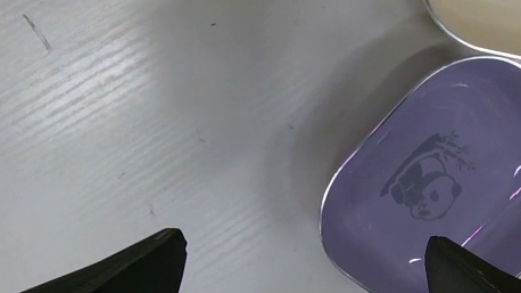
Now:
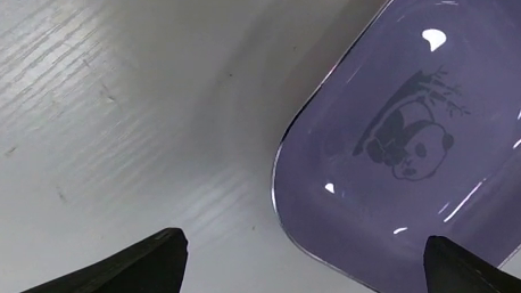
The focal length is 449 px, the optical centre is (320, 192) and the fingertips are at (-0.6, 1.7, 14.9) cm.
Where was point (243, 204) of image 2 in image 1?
[289, 230]
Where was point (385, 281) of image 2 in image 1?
out of view
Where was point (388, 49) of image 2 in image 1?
[413, 116]
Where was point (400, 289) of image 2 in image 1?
out of view
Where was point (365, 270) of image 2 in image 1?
[384, 290]
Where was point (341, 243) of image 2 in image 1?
[367, 266]
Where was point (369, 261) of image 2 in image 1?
[388, 283]
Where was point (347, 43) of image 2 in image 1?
[384, 113]
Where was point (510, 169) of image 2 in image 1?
[506, 216]
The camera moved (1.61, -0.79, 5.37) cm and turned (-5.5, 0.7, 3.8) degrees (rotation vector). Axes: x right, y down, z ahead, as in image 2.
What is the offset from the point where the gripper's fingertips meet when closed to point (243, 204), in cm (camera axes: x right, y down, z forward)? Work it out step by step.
Same point in image 1: (289, 230)
Lens distortion: small
Corrected for the turn = (289, 230) rotated by (5.5, -0.7, -3.8) degrees = (285, 189)
Disparity in x = 285 - 243 = 42 px
Pixels from centre = 285 - 320 = -35 px
Depth = (focal length × move right - pixels from centre × move ahead) / disparity = (449 × 1.61 - (-35) × 5.37) / 42 = (722.89 - (-187.95)) / 42 = 910.84 / 42 = 21.7 cm
Right of the camera = (x - centre x) × depth / focal length = (243 - 320) × 21.7 / 449 = -3.7 cm
Down from the camera = (y - centre y) × depth / focal length = (204 - 192) × 21.7 / 449 = 0.6 cm
Offset = (right, down, depth) - fingertips = (-3.7, 0.6, 21.7) - (-0.6, 1.7, 14.9) = (-3.1, -1.1, 6.8) cm
Between the fingers? no
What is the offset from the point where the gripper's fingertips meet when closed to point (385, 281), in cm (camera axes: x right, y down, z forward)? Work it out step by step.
Same point in image 1: out of view, so can't triangulate
Depth by eye ≈ 22.5 cm
Right of the camera = (x - centre x) × depth / focal length = (385 - 320) × 22.5 / 449 = 3.3 cm
Down from the camera = (y - centre y) × depth / focal length = (281 - 192) × 22.5 / 449 = 4.5 cm
Offset = (right, down, depth) - fingertips = (3.3, 4.5, 22.5) - (-0.6, 1.7, 14.9) = (3.9, 2.8, 7.6) cm
Between the fingers? no
